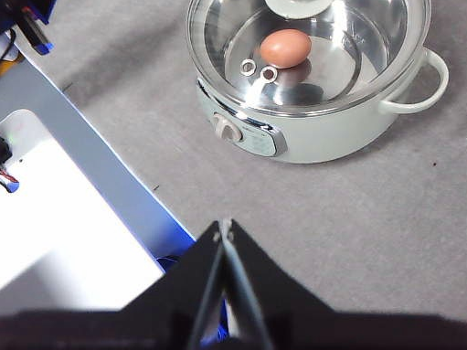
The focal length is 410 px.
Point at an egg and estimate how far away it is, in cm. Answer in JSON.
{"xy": [285, 47], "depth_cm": 42.9}
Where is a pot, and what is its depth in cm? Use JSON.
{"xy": [323, 107], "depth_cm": 37.3}
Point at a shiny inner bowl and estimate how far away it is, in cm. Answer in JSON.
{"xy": [368, 36], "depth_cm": 48.7}
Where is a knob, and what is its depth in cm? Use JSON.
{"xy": [227, 130], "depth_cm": 44.4}
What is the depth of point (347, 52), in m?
0.515
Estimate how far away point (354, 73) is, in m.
0.500
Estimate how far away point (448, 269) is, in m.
0.423
